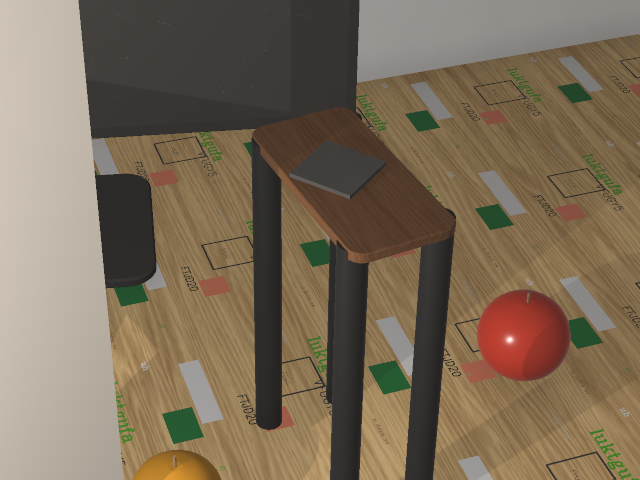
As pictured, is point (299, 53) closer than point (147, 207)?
Yes

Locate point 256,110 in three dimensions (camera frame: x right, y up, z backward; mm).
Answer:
(-57, 117, -1338)

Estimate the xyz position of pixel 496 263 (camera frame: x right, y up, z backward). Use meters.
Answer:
(0.164, -0.022, -1.376)

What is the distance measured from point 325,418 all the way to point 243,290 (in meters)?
0.180

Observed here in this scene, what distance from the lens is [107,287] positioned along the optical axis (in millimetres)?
1336

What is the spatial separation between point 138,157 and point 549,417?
0.526 metres

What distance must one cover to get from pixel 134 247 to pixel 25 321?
1.548ft

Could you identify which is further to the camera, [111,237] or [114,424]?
[111,237]

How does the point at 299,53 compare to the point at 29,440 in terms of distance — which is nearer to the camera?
the point at 29,440

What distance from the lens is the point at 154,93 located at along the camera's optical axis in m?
1.313

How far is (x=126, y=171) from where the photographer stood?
1486 millimetres

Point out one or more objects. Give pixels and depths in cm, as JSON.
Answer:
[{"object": "tile", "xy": [338, 169], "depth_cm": 100.5}]

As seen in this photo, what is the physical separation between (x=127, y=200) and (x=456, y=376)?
0.382 m

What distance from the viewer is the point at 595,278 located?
1.361 meters

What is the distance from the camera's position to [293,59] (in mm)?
1311

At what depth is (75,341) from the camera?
93.4cm

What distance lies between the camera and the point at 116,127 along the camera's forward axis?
133.0 cm

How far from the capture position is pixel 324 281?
1351mm
